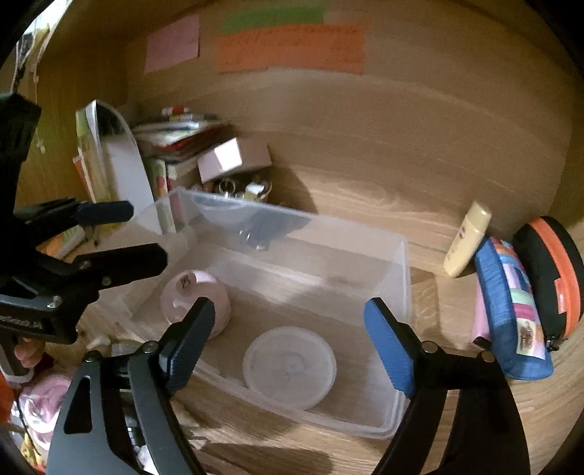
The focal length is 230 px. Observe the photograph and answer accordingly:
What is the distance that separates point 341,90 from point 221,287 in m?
0.247

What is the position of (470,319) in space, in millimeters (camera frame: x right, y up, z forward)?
(210, -88, 188)

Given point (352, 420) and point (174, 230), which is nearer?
point (352, 420)

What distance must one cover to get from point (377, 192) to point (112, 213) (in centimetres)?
29.4

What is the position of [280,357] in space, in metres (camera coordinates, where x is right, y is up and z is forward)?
(-0.006, -0.079, 0.142)

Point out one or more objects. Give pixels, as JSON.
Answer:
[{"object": "clear container", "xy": [405, 263]}]

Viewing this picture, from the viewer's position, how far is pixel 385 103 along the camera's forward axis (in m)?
0.203

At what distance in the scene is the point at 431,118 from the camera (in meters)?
0.189

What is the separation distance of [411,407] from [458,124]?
0.901 ft

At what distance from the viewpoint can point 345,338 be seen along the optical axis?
0.187m

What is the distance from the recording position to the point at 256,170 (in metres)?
0.291

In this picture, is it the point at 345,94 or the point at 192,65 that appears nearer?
the point at 345,94

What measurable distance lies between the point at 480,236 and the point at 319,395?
9.14 inches

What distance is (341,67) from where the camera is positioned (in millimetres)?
195

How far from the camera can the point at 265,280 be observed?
239mm

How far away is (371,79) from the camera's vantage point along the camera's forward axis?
19.2 cm

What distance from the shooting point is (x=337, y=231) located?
0.654ft

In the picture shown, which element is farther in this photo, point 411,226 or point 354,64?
point 411,226
